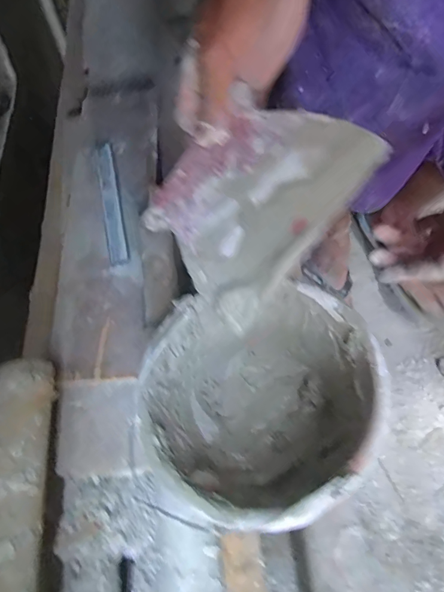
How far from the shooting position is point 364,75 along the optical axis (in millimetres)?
393

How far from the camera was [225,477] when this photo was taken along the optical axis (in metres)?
0.478

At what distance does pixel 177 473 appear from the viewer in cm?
36.7

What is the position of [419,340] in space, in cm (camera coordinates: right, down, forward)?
(34.6, 7.8, 70.4)

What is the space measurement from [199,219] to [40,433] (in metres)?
0.369

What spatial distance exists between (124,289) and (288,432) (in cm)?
36.1

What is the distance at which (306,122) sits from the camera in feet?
0.972

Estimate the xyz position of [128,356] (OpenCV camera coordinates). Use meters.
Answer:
(-0.145, 0.094, 0.625)

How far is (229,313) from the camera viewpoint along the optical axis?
317mm

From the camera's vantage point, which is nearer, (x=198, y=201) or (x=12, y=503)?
(x=198, y=201)

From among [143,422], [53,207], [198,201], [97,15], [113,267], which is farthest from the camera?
[97,15]

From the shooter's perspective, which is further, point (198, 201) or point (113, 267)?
point (113, 267)

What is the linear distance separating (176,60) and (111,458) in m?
1.008

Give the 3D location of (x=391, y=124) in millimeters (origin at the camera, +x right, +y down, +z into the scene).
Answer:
(169, -172, 401)

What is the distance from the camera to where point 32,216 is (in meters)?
1.236

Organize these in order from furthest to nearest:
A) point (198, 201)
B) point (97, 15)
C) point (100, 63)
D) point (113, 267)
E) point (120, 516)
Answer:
point (97, 15) → point (100, 63) → point (113, 267) → point (120, 516) → point (198, 201)

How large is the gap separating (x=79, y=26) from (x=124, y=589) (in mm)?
1436

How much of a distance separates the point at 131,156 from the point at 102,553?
69.8 centimetres

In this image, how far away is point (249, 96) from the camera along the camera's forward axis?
0.313 meters

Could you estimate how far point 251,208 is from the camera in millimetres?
313

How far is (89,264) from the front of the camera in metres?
0.720

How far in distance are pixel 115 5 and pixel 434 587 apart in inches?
63.42

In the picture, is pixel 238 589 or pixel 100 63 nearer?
pixel 238 589
